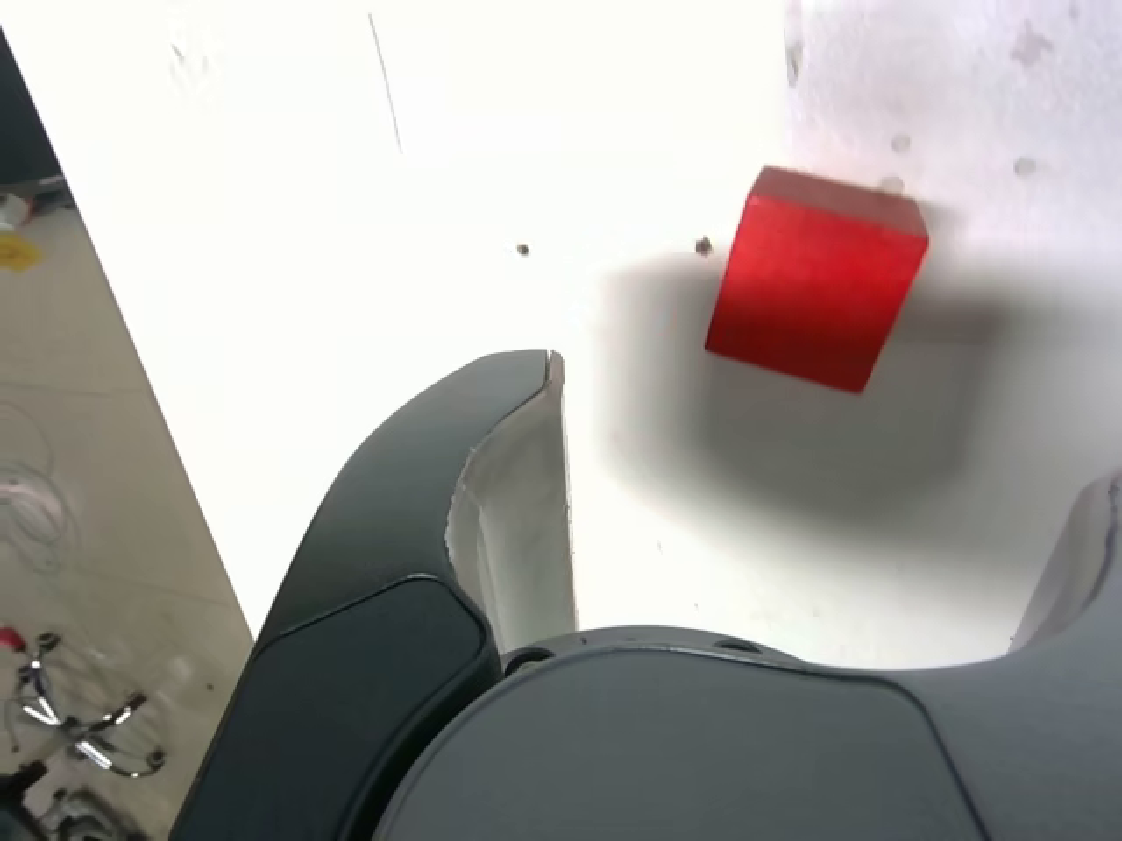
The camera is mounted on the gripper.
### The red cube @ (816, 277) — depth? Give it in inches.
6

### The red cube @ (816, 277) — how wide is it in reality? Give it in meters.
0.04

